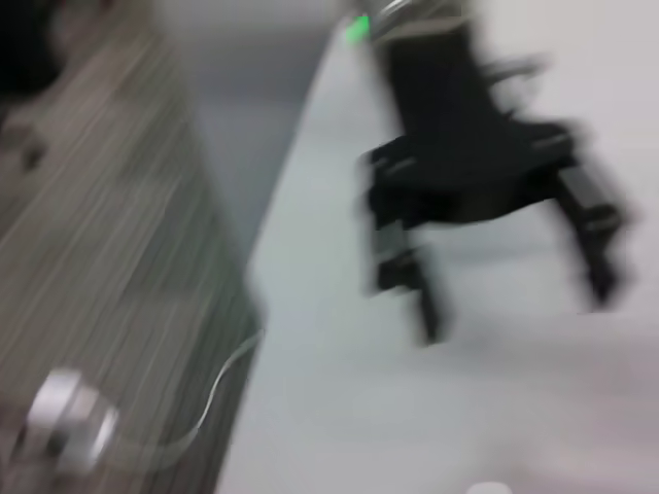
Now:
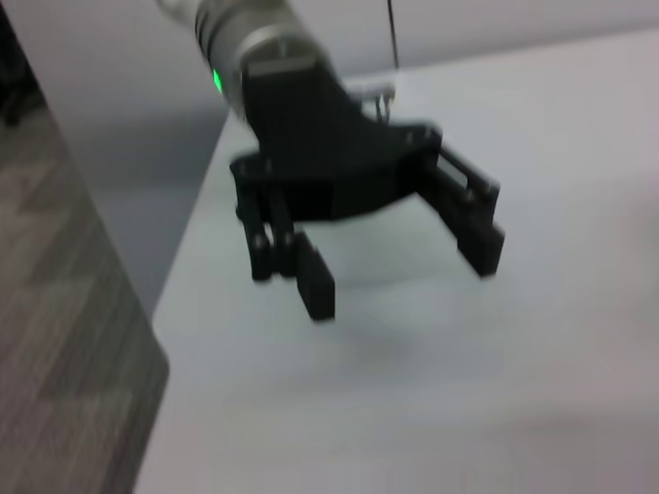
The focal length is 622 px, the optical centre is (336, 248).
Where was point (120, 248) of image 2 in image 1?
[214, 161]
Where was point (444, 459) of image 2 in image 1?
[531, 436]
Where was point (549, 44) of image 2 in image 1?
out of view
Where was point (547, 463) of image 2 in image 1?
[633, 455]
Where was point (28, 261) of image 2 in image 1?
[119, 151]
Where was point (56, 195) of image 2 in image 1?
[145, 86]
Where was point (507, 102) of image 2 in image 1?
[631, 46]
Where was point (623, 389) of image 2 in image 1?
out of view
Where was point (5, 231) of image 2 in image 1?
[98, 119]
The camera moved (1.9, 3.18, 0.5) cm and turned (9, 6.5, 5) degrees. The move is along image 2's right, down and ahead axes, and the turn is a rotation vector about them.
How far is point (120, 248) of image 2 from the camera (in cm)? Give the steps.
Match in image 1: (214, 161)
Lens distortion: small
Without the rotation = (214, 161) rotated by (-9, -6.5, -5) degrees = (137, 272)
Disparity in y = 272 − 248 = 24 px
Pixels from centre = 272 − 248 = 24 px
Depth = (focal length × move down − pixels from centre × move ahead) / disparity = (622 × 3.18 − 24 × 0.5) / 24 = (1977.96 − 12) / 24 = 1965.96 / 24 = 81.9 cm
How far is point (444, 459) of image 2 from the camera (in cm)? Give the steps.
Match in image 1: (531, 436)
Lens distortion: small
Without the rotation = (531, 436) rotated by (-9, -6.5, -5) degrees = (485, 525)
Disparity in y = 525 − 459 = 66 px
Pixels from centre = 525 − 248 = 277 px
Depth = (focal length × move down − pixels from centre × move ahead) / disparity = (622 × 3.18 − 277 × 0.5) / 66 = (1977.96 − 138.5) / 66 = 1839.46 / 66 = 27.9 cm
